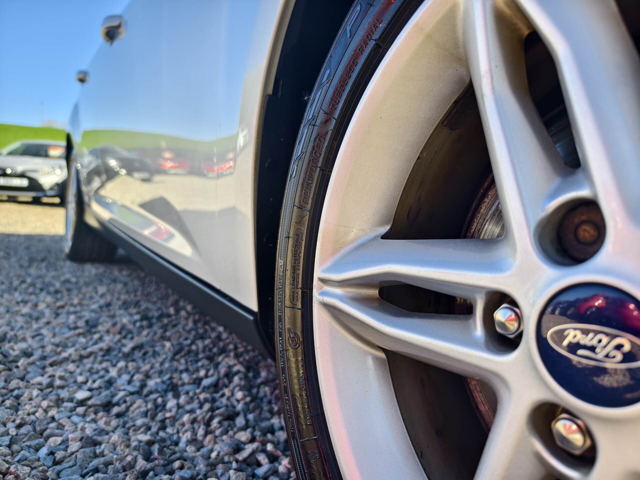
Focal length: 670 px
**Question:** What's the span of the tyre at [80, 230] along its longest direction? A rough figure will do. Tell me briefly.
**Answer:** About 0.6m, I think.

